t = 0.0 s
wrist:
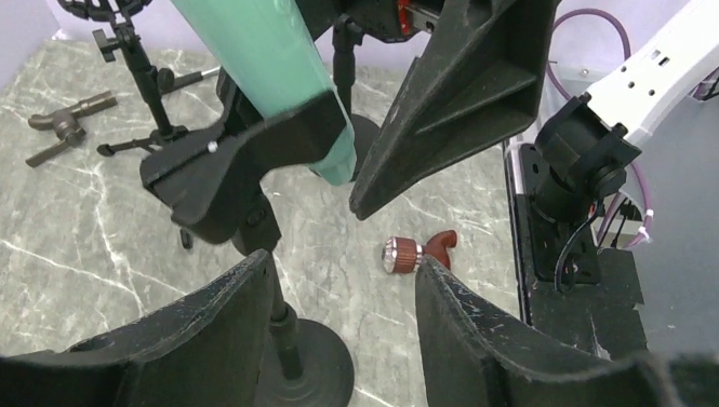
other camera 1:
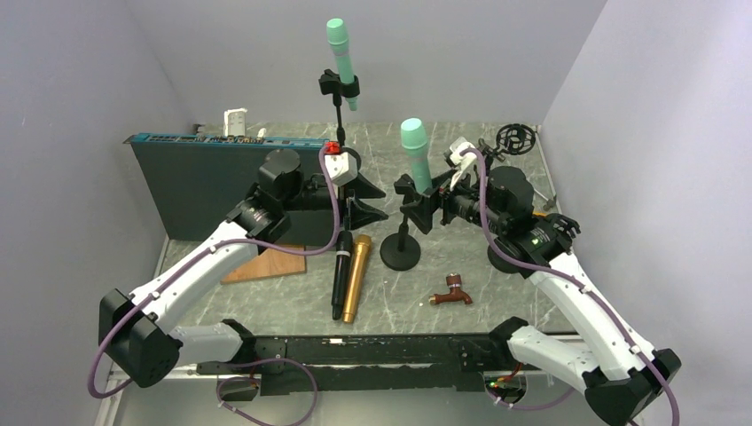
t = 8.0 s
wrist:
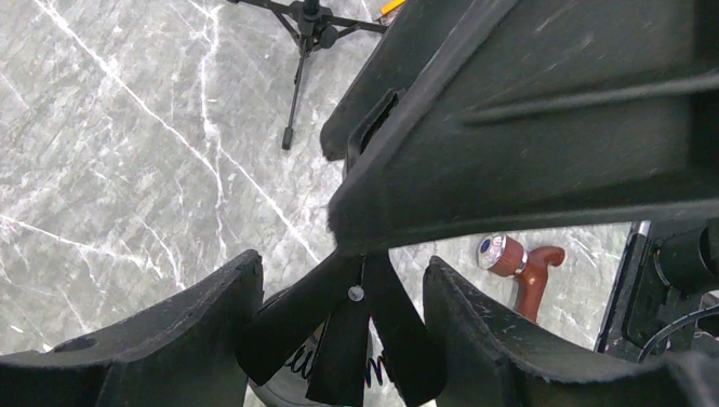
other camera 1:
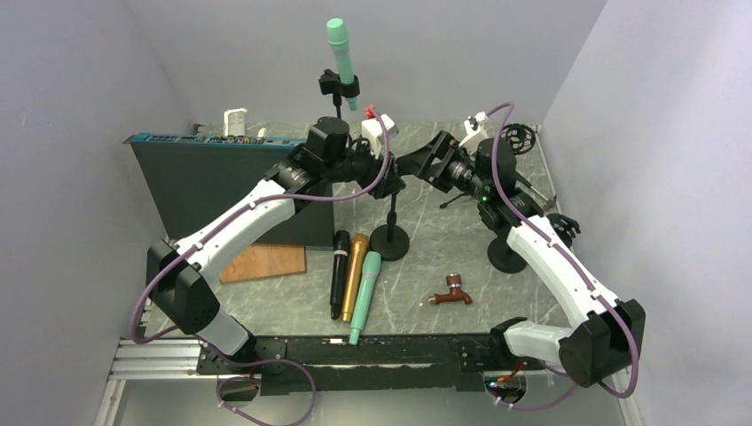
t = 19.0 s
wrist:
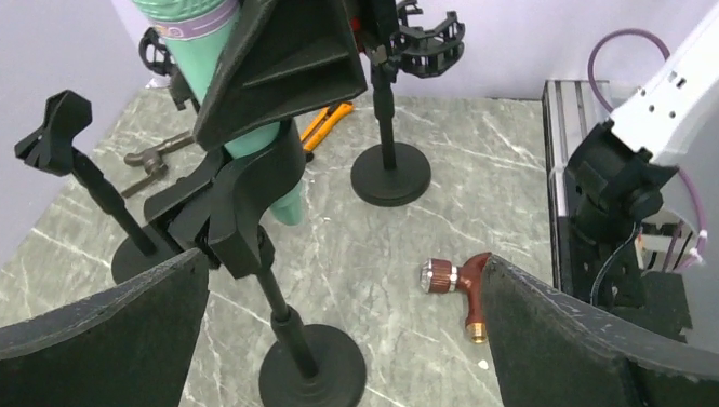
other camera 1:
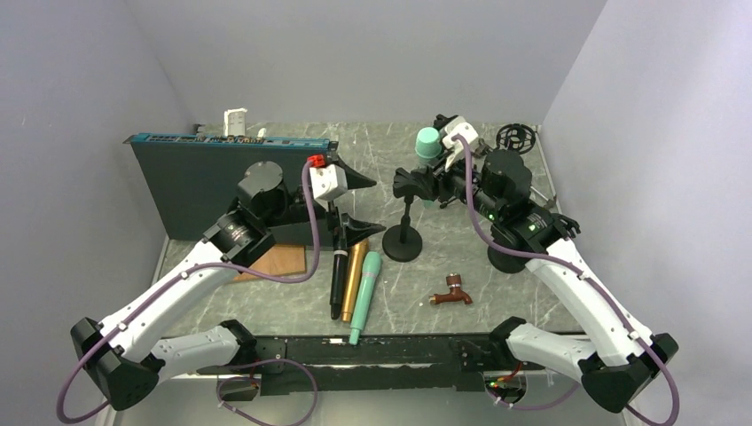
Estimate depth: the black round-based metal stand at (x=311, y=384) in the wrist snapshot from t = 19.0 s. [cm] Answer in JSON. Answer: {"estimate_cm": 45.9}
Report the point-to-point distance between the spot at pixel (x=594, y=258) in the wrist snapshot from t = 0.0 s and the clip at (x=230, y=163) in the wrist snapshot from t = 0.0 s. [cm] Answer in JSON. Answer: {"estimate_cm": 46.3}
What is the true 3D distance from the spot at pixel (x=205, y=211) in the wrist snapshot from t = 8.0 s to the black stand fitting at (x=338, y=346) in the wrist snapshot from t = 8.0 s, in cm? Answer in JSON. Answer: {"estimate_cm": 32.6}
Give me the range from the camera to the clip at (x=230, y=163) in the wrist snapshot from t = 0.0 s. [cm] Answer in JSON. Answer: {"estimate_cm": 16.9}
